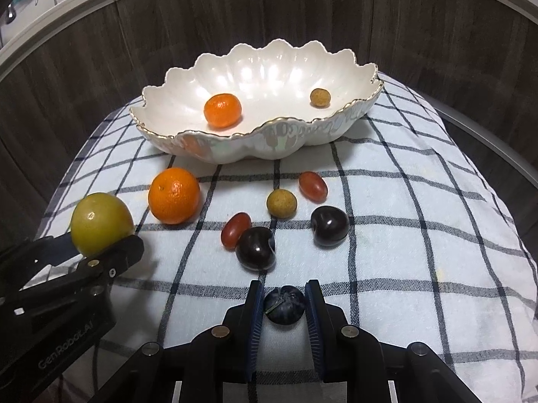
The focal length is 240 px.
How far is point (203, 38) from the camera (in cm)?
48.5
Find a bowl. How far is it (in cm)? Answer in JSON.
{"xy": [273, 80], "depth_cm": 31.3}
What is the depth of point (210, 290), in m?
0.15
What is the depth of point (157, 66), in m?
0.45
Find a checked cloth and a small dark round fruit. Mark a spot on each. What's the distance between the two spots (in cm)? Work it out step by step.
Checked cloth: at (433, 264), depth: about 14.7 cm
Small dark round fruit: at (283, 304), depth: about 11.6 cm
Difference across the image: about 11.2 cm
Depth difference = 14.7 - 11.6 = 3.1 cm
Total distance = sqrt(difference across the image^2 + depth difference^2) = sqrt(11.2^2 + 3.1^2) = 11.6 cm
